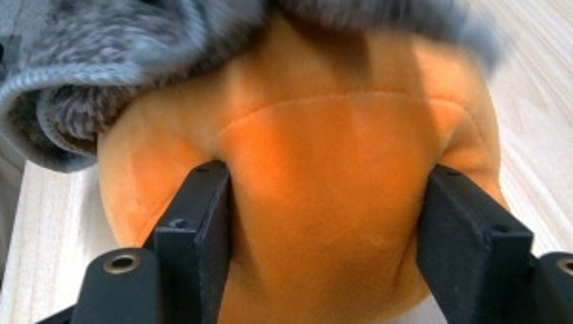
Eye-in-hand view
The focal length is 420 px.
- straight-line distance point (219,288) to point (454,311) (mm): 46
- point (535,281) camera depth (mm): 66
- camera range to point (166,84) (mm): 93
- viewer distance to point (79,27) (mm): 97
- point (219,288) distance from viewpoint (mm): 83
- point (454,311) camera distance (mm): 80
